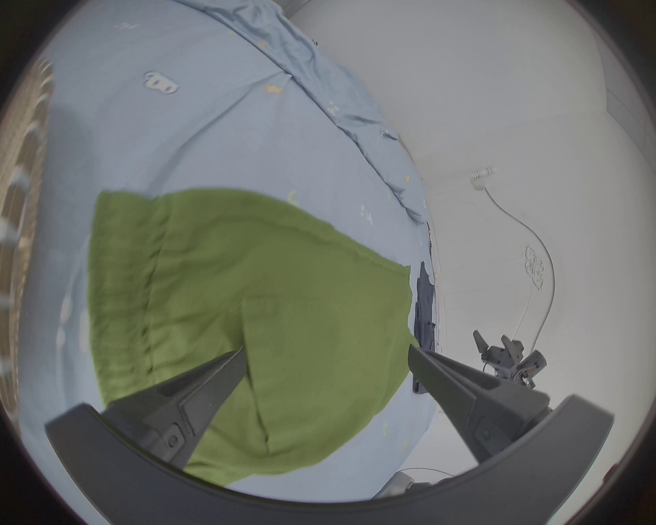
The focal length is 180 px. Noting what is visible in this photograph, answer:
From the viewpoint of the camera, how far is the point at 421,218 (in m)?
0.720

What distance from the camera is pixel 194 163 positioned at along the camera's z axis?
0.416ft

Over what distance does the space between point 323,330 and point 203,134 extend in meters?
0.239

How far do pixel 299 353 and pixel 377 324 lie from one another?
16.2 cm

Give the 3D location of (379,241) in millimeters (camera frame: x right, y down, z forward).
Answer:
(120, -50, 400)

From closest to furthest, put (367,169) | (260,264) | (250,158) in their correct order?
(260,264)
(250,158)
(367,169)

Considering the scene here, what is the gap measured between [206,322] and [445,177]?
153.5 cm

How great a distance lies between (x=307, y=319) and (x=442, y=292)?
948 millimetres

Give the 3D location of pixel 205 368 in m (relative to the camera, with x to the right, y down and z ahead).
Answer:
(-0.052, 0.045, 0.060)

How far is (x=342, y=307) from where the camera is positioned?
21.3cm

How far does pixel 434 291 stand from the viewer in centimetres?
82.9

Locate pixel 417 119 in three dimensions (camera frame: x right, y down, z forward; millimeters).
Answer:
(712, -1138, 1074)

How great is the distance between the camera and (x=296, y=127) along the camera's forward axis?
25.2 cm

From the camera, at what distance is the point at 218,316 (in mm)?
108

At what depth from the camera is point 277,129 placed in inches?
8.55

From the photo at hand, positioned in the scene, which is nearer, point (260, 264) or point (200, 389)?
point (200, 389)

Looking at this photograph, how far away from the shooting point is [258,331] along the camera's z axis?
12.3 centimetres

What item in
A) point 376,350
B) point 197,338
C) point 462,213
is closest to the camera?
point 197,338

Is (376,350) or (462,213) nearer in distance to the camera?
(376,350)

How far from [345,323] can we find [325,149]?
308mm

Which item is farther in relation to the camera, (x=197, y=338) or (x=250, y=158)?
(x=250, y=158)

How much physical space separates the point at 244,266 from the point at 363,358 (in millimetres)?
186

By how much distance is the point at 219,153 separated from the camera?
0.148m
